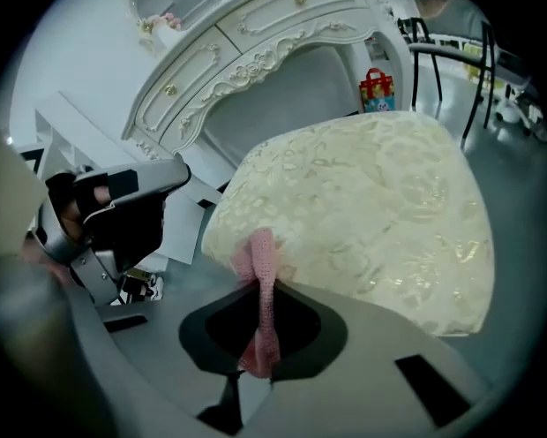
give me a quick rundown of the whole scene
A gripper with a strip of pink fabric is over a cream patterned seat cushion. Behind it is an ornate white dressing table with drawers, with a small colorful bag near it and a dark-framed chair off to the right. Another gripper or device is visible on the left, and the floor is grey-blue.
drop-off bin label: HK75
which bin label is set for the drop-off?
The drop-off bin label is HK75.
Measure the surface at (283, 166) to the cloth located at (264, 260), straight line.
approx. 115 mm
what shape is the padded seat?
It's roughly a square with rounded corners.
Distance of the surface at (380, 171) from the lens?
approx. 91 mm
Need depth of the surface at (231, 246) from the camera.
approx. 144 mm
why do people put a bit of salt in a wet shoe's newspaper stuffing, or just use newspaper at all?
Newspaper soaks up moisture from inside the shoe, so it dries faster.
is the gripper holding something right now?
Yes, there's a pink piece of fabric between its jaws.
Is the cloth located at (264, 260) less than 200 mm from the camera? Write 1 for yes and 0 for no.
1
